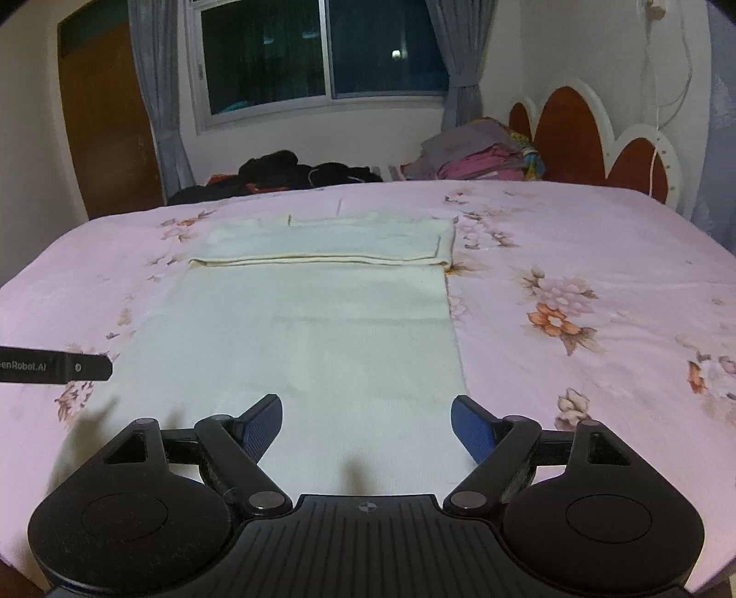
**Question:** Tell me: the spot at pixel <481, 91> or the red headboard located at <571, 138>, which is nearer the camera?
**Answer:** red headboard located at <571, 138>

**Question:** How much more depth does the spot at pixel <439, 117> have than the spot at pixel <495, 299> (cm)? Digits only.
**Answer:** 149.3

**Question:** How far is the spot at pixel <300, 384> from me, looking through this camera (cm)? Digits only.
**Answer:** 29.0

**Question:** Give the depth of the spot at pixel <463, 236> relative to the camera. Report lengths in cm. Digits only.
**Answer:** 52.7

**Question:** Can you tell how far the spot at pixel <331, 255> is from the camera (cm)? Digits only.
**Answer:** 46.9

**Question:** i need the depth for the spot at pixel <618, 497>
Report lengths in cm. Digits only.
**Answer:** 4.8

